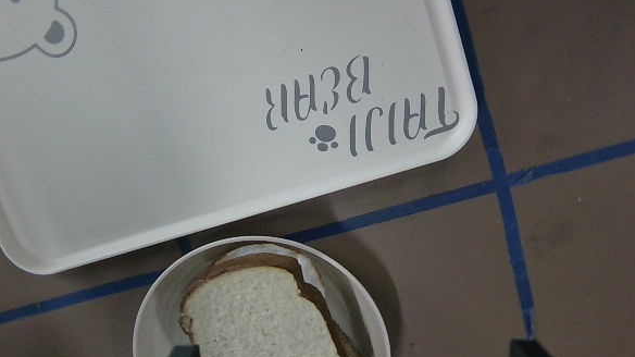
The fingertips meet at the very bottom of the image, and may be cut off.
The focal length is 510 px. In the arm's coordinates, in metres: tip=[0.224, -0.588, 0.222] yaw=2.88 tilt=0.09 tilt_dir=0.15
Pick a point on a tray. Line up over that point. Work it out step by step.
Tray: pixel (179, 72)
Going straight down, the gripper lands at: (355, 202)
Gap right in the picture ≈ -0.126 m
Gap up in the picture ≈ 0.101 m
Picture right, in the arm's axes = (cos(yaw), sin(yaw)) = (cos(2.88), sin(2.88)) = (-0.966, 0.259)
Picture up, in the arm's axes = (-sin(yaw), cos(yaw)) = (-0.259, -0.966)
Move = gap right × picture right + gap up × picture up = -0.126 × (-0.966, 0.259) + 0.101 × (-0.259, -0.966) = (0.096, -0.130) m
Target = tip + move = (0.224, -0.588) + (0.096, -0.130) = (0.320, -0.718) m
Distance to move = √(0.096² + (-0.130)²) = 0.162 m
Lined up before moving (within 0.02 m)? 0.162 ≥ 0.02, so no
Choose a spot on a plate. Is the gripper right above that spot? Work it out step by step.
Plate: pixel (158, 333)
Going straight down, the gripper lands at: (355, 202)
Gap right in the picture ≈ -0.158 m
Gap up in the picture ≈ -0.102 m
Picture right, in the arm's axes = (cos(yaw), sin(yaw)) = (cos(2.88), sin(2.88)) = (-0.966, 0.259)
Picture up, in the arm's axes = (-sin(yaw), cos(yaw)) = (-0.259, -0.966)
Move = gap right × picture right + gap up × picture up = -0.158 × (-0.966, 0.259) + (-0.102) × (-0.259, -0.966) = (0.179, 0.058) m
Target = tip + move = (0.224, -0.588) + (0.179, 0.058) = (0.403, -0.530) m
Distance to move = √(0.179² + 0.058²) = 0.188 m
Lined up (within 0.02 m)? 0.188 ≥ 0.02, so no
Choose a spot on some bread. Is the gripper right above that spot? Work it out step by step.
Bread: pixel (270, 340)
Going straight down, the gripper lands at: (355, 202)
Gap right in the picture ≈ -0.064 m
Gap up in the picture ≈ -0.096 m
Picture right, in the arm's axes = (cos(yaw), sin(yaw)) = (cos(2.88), sin(2.88)) = (-0.966, 0.259)
Picture up, in the arm's axes = (-sin(yaw), cos(yaw)) = (-0.259, -0.966)
Move = gap right × picture right + gap up × picture up = -0.064 × (-0.966, 0.259) + (-0.096) × (-0.259, -0.966) = (0.087, 0.076) m
Target = tip + move = (0.224, -0.588) + (0.087, 0.076) = (0.311, -0.512) m
Distance to move = √(0.087² + 0.076²) = 0.116 m
Lined up (within 0.02 m)? 0.116 ≥ 0.02, so no
